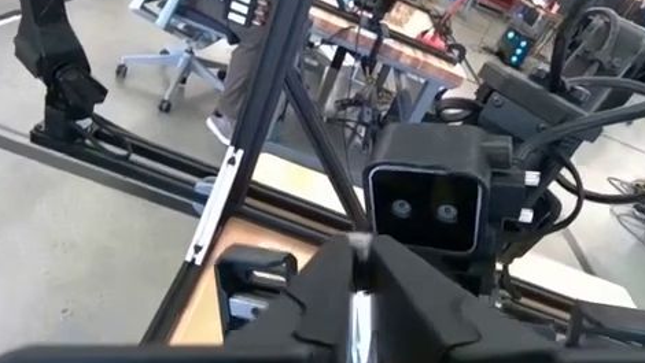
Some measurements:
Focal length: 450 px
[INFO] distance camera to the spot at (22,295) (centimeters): 126.0
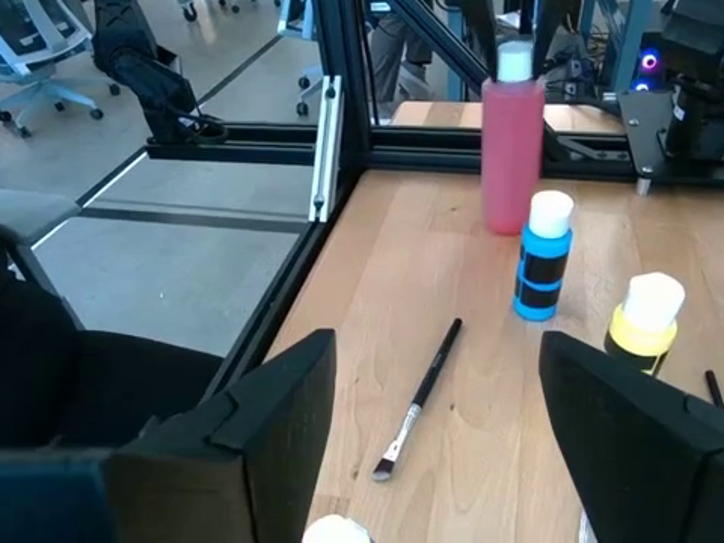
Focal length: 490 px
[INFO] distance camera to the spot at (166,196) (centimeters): 218.2
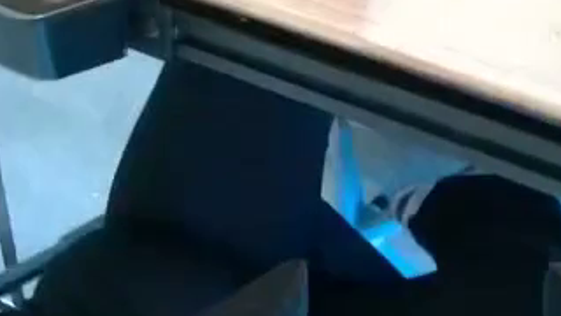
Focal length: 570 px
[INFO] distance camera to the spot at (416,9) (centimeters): 20.3
